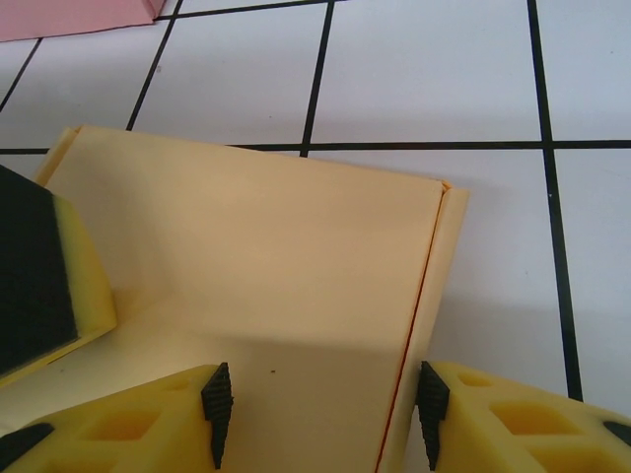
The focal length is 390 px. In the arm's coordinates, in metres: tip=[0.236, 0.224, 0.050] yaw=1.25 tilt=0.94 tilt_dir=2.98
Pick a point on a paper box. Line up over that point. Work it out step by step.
Paper box: pixel (292, 270)
Going straight down, the gripper lands at: (327, 386)
Error right in the picture ~ -0.009 m
Error up in the picture ~ 0.031 m
Picture right, in the arm's axes = (cos(yaw), sin(yaw)) = (cos(1.25), sin(1.25)) = (0.315, 0.949)
Picture up, in the arm's axes = (-sin(yaw), cos(yaw)) = (-0.949, 0.315)
Move = error right * picture right + error up * picture up = -0.009 * (0.315, 0.949) + 0.031 * (-0.949, 0.315) = (-0.032, 0.001) m
Target = tip + move = (0.236, 0.224) + (-0.032, 0.001) = (0.204, 0.225) m
Length of the move = sqrt((-0.032)**2 + 0.001**2) = 0.032 m
Lined up before the move (within 0.02 m)? 0.032 >= 0.02, so no
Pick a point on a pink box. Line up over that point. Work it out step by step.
Pink box: pixel (25, 19)
Going straight down, the gripper lands at: (327, 386)
Error right in the picture ~ -0.195 m
Error up in the picture ~ 0.229 m
Picture right, in the arm's axes = (cos(yaw), sin(yaw)) = (cos(1.25), sin(1.25)) = (0.315, 0.949)
Picture up, in the arm's axes = (-sin(yaw), cos(yaw)) = (-0.949, 0.315)
Move = error right * picture right + error up * picture up = -0.195 * (0.315, 0.949) + 0.229 * (-0.949, 0.315) = (-0.279, -0.113) m
Target = tip + move = (0.236, 0.224) + (-0.279, -0.113) = (-0.043, 0.111) m
Length of the move = sqrt((-0.279)**2 + (-0.113)**2) = 0.301 m
Lined up before the move (within 0.02 m)? 0.301 >= 0.02, so no
